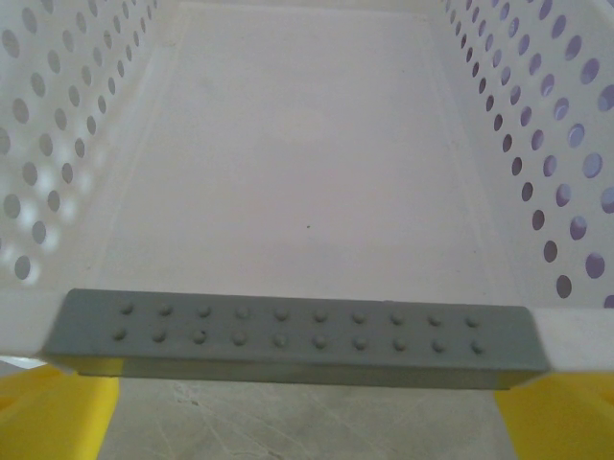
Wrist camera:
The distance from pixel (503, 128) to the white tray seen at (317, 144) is 9.1 cm.
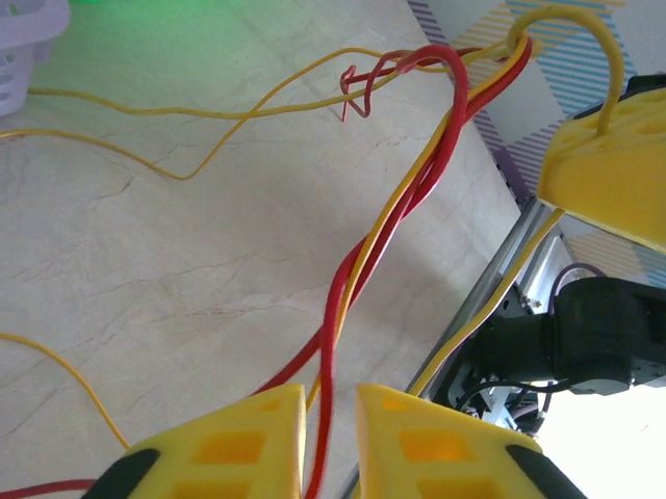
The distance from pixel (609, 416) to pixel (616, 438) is 3.0 cm.
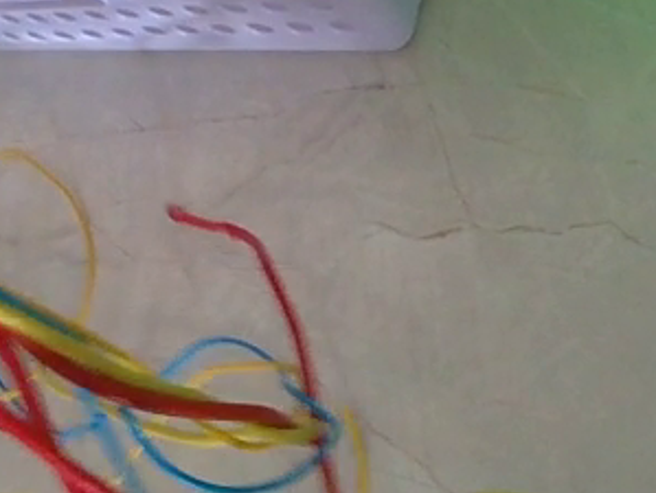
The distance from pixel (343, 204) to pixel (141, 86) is 10.3 cm.
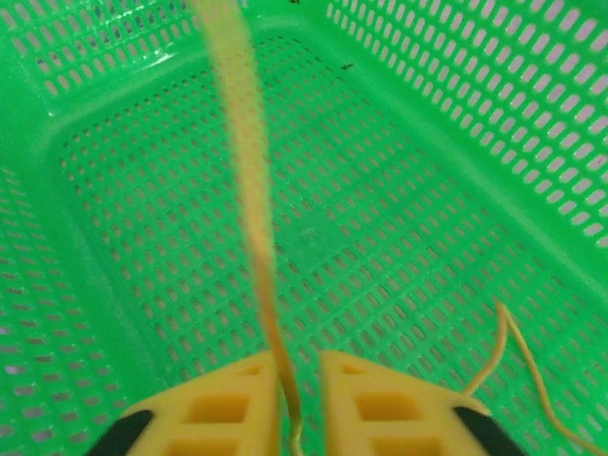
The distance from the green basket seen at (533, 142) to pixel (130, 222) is 20.0 cm.
